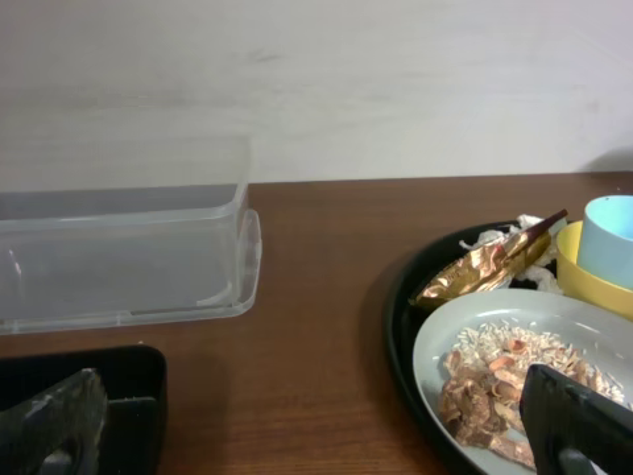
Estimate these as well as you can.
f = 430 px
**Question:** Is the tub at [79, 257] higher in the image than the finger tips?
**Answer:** Yep.

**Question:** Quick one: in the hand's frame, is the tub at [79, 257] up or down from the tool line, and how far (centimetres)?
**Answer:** It's 10.5 cm down.

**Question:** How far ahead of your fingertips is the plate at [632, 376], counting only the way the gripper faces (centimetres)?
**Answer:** 16.1 cm or so.

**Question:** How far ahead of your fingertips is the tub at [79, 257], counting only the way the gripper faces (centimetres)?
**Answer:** 25.2 cm or so.

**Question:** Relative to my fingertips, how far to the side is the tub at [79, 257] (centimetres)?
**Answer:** 20.6 cm left.

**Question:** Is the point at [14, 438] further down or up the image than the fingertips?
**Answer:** In the image, the point at [14, 438] appears further down.

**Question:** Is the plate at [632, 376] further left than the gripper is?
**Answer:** Nope

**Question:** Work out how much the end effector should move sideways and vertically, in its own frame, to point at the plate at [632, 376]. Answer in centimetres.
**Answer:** It's 22.7 cm right and 15.2 cm down.

